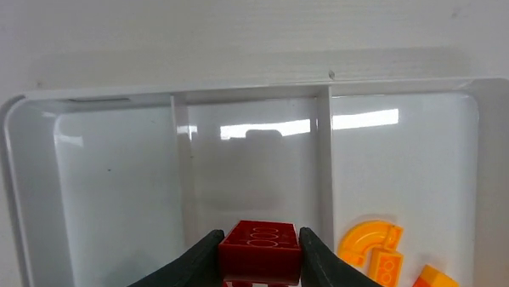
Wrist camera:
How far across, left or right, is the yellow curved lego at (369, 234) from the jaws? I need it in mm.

right: 65 millimeters

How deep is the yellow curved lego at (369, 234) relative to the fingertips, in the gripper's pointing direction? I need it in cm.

3.4 centimeters

